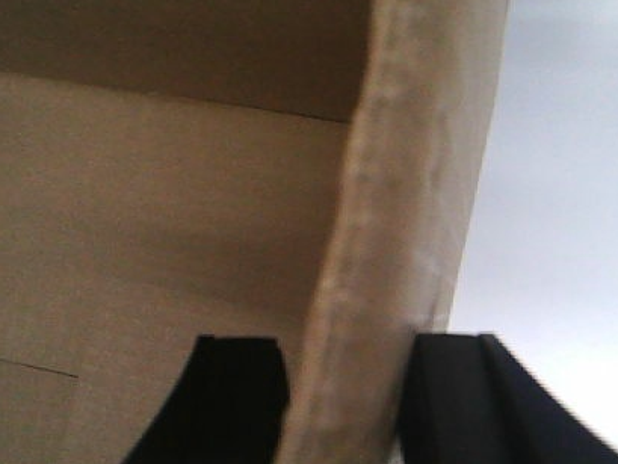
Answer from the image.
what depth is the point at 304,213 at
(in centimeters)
The camera is 34.3 centimeters from the point at 304,213.
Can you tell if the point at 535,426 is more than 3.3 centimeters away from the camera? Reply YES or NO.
YES.
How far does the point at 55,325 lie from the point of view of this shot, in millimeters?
About 346 millimeters from the camera.
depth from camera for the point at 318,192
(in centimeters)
The depth is 34.5 centimeters.
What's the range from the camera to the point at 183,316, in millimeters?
Its depth is about 337 millimeters.
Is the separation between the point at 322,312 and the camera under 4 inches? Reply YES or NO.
YES.
